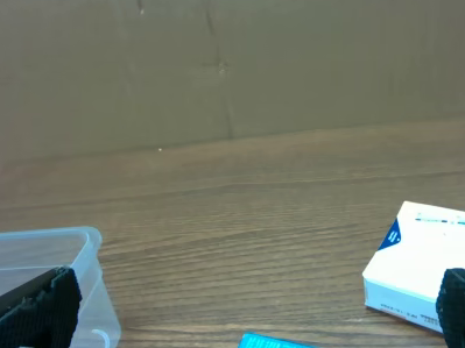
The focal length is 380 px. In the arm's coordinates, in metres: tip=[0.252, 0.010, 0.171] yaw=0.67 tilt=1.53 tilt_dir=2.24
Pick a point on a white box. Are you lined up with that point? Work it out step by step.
White box: at (441, 239)
Where the gripper would land if it went straight down: below the picture
Offset right in the picture: about 0.130 m
Offset up in the picture: about 0.171 m
Picture right, in the arm's axes = (cos(yaw), sin(yaw)) = (cos(0.67), sin(0.67)) = (0.784, 0.621)
Picture up, in the arm's axes = (-sin(yaw), cos(yaw)) = (-0.621, 0.784)
Move = offset right * picture right + offset up * picture up = 0.130 * (0.784, 0.621) + 0.171 * (-0.621, 0.784) = (-0.004, 0.215) m
New position = tip + move = (0.252, 0.010) + (-0.004, 0.215) = (0.248, 0.225) m
Distance to move = sqrt((-0.004)^2 + 0.215^2) = 0.215 m
Lined up (within 0.02 m)? 0.215 >= 0.02, so no
